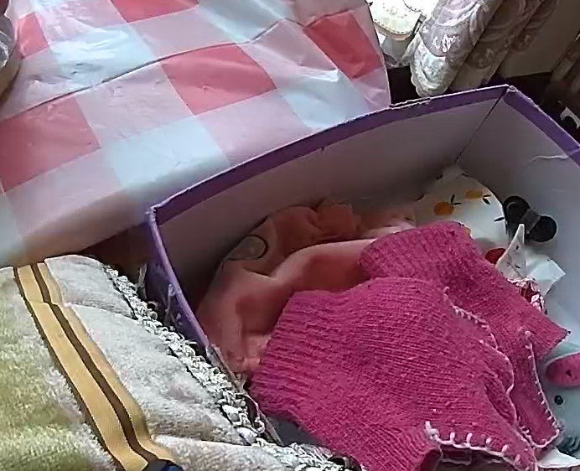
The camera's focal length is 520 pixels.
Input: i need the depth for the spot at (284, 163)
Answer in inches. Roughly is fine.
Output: The spot at (284, 163) sits about 11 in away.
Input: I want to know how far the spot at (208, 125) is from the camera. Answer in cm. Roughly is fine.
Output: 29 cm, roughly.
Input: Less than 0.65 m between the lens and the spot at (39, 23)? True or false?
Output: True
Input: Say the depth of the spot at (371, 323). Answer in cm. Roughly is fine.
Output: About 24 cm.
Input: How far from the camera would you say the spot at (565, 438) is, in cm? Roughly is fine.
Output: About 28 cm from the camera.
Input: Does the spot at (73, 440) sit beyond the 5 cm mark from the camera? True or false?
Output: True
